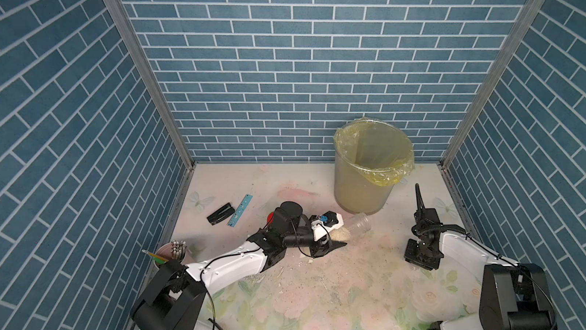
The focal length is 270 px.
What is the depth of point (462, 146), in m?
1.157
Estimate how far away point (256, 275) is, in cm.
90.1
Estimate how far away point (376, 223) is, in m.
1.040
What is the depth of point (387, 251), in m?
0.963
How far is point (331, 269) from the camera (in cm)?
91.9
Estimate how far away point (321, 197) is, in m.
1.117
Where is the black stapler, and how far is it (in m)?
(226, 210), 1.038 m
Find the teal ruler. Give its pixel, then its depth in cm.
(236, 216), 105.1 cm
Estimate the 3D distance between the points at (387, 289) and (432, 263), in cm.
16.6
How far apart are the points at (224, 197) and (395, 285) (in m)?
0.728
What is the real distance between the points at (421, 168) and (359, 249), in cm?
52.6
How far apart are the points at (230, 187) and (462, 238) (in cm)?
86.9
